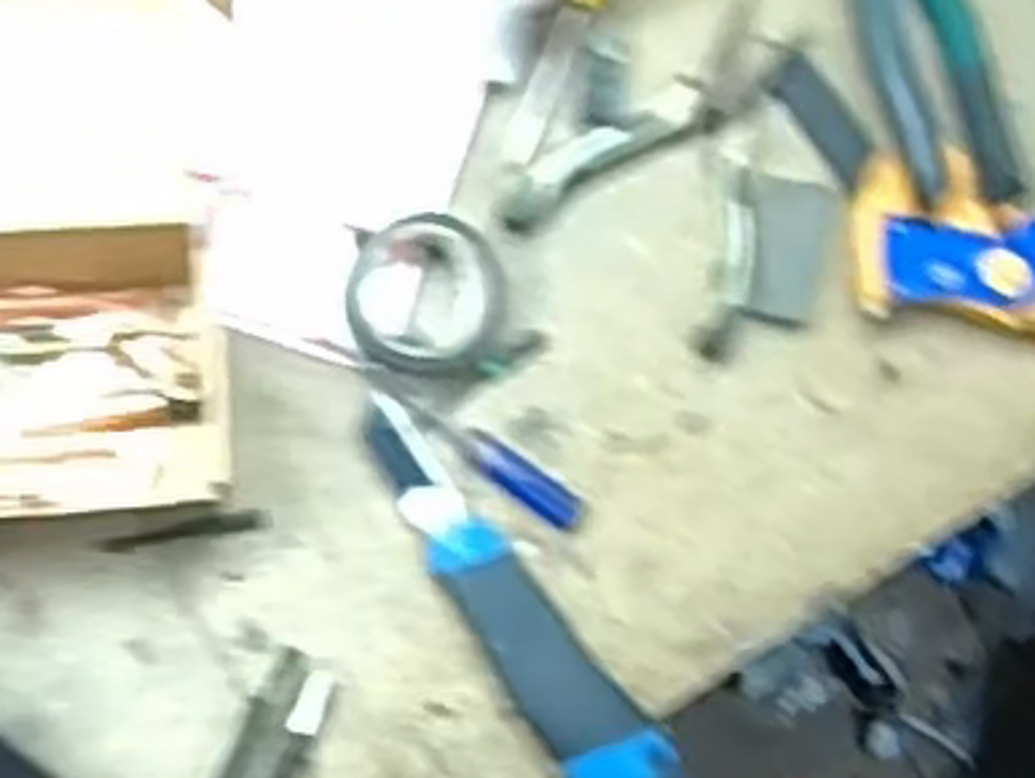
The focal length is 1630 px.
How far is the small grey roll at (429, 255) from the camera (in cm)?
64.3
